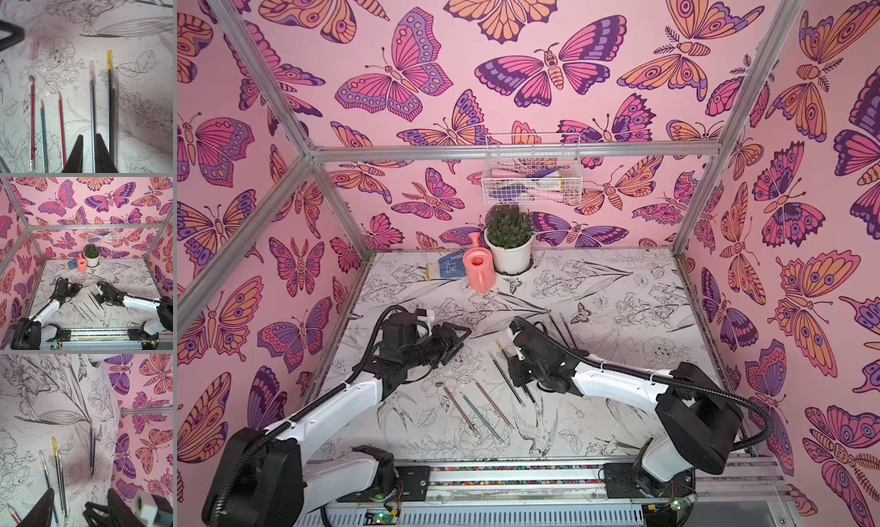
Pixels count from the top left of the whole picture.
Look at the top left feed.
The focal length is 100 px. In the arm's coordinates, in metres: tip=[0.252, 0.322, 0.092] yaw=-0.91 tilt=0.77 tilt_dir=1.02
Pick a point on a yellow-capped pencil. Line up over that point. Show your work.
Yellow-capped pencil: pixel (109, 89)
Going straight down, the gripper lands at: (104, 127)
Error right in the image ≈ 0.012 m
Error up in the image ≈ 0.063 m
Image right, in the arm's axes = (cos(yaw), sin(yaw)) = (cos(-0.91), sin(-0.91)) = (0.614, -0.790)
Image up, in the arm's axes = (-sin(yaw), cos(yaw)) = (0.790, 0.614)
Move = error right * image right + error up * image up = 0.012 * (0.614, -0.790) + 0.063 * (0.790, 0.614) = (0.057, 0.029) m
New position = tip + move = (0.252, 0.322) + (0.057, 0.029) = (0.309, 0.351) m
Distance to move = sqrt(0.057^2 + 0.029^2) = 0.064 m
Lined up to begin with (within 0.02 m)? 0.064 >= 0.02, so no
